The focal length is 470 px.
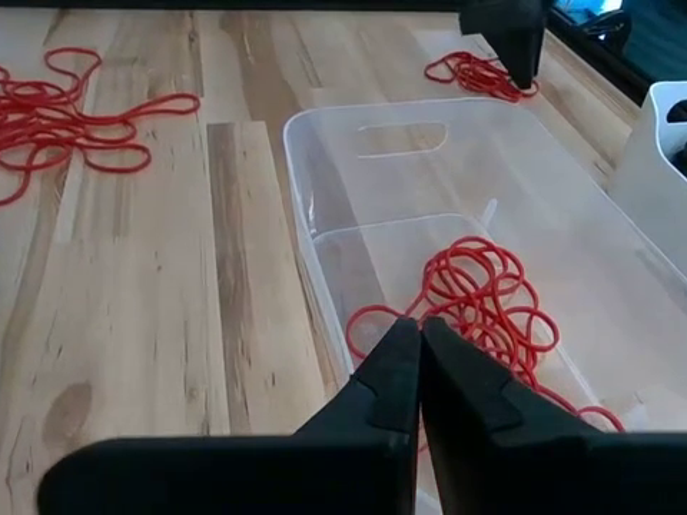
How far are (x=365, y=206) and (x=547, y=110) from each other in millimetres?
229

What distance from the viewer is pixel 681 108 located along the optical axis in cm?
32.2

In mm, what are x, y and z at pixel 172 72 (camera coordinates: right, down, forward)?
(-147, -160, 412)

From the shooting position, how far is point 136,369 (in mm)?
224

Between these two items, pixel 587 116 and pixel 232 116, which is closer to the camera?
pixel 232 116

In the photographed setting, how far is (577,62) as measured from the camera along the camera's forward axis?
494mm

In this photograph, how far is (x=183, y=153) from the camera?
33.6 cm

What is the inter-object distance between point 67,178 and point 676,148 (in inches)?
16.63

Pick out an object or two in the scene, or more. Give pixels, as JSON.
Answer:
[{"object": "clear basket", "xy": [657, 336]}]

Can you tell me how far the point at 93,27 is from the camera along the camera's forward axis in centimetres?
45.6

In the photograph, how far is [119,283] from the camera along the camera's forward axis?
10.11 inches

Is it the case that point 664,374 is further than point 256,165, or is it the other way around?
point 256,165

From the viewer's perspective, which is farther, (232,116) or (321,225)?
(232,116)

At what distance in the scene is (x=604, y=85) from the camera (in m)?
0.461

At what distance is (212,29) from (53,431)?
1.337ft

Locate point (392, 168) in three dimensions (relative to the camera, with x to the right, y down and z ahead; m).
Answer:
(0.031, -0.055, 0.285)

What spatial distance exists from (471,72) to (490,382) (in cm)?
44.7

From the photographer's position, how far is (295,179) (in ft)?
0.760
